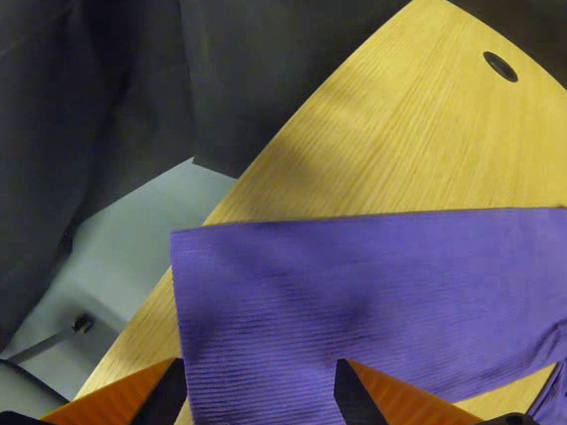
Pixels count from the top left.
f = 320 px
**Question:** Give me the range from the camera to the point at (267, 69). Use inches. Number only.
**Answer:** 23.8

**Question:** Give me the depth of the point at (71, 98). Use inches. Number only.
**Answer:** 17.2

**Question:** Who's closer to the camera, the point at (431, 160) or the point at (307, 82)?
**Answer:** point at (431, 160)

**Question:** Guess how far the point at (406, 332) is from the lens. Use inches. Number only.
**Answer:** 6.6

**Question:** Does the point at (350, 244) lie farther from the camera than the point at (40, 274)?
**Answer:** no

